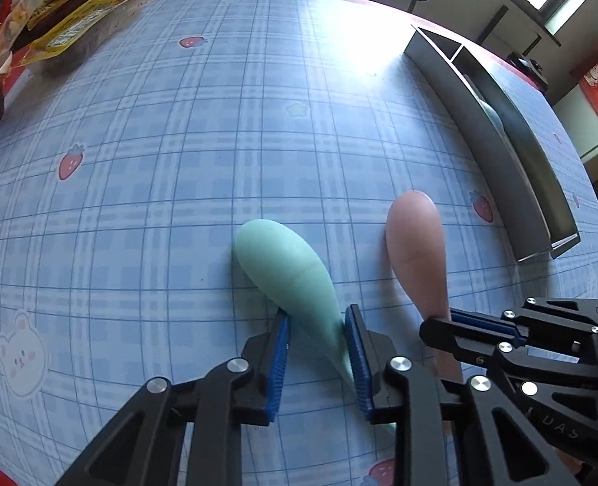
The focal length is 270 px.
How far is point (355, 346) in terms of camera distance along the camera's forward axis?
9.2 cm

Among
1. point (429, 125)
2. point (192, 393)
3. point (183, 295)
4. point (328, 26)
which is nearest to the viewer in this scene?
point (192, 393)

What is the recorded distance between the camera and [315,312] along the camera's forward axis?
11.7cm

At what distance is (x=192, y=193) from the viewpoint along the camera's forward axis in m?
0.144

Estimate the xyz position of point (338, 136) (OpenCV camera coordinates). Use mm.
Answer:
(27, -74, 175)

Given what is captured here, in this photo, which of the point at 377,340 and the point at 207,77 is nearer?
the point at 377,340

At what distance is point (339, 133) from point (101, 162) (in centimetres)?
16.8

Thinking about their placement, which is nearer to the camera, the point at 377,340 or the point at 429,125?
the point at 377,340

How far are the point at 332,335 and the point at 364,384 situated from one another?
4.4cm

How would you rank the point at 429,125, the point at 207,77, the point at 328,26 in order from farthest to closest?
1. the point at 328,26
2. the point at 429,125
3. the point at 207,77

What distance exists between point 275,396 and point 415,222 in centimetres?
10.5

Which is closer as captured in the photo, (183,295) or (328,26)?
(183,295)

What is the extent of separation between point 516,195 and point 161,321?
0.261m

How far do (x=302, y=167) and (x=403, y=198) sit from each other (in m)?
0.063

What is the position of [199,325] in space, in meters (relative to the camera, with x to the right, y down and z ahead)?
(-0.050, 0.040, 0.122)

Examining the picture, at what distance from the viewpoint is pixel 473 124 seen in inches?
7.47

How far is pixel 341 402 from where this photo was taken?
12.0 centimetres

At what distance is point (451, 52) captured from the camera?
0.800ft

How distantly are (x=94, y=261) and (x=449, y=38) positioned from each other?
0.420 metres

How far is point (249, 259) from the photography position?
124 millimetres

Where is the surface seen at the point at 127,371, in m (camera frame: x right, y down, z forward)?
(-0.091, 0.065, 0.106)

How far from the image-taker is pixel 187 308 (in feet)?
0.406

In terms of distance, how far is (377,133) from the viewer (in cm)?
18.3
